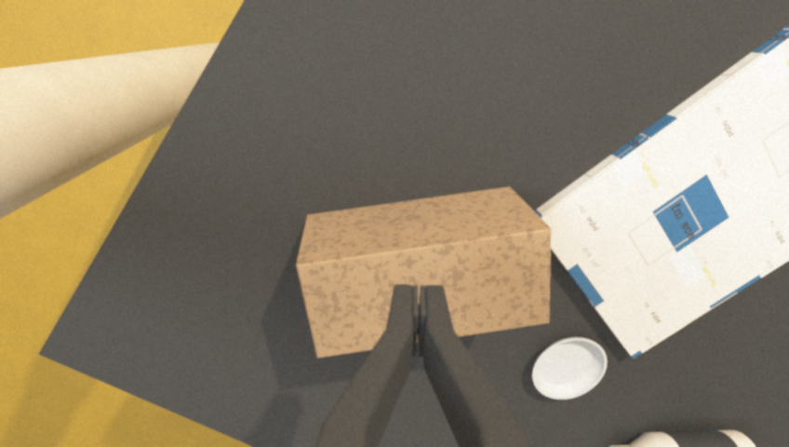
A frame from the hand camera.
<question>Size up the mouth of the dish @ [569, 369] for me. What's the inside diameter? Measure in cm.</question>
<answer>5.4</answer>
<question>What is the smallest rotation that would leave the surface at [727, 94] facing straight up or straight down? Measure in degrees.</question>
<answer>0</answer>
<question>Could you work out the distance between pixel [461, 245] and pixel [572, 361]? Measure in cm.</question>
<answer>18.9</answer>
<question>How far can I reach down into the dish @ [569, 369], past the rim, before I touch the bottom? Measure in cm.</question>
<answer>0.7</answer>
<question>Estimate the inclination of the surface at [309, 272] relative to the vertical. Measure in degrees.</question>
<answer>90</answer>
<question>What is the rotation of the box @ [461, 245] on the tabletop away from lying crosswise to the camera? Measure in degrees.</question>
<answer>7</answer>
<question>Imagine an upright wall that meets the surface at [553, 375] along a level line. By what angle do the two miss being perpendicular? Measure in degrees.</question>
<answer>0</answer>
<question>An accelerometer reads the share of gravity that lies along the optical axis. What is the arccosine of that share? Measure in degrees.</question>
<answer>23</answer>
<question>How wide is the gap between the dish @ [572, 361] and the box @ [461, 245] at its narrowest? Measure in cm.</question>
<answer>7.2</answer>
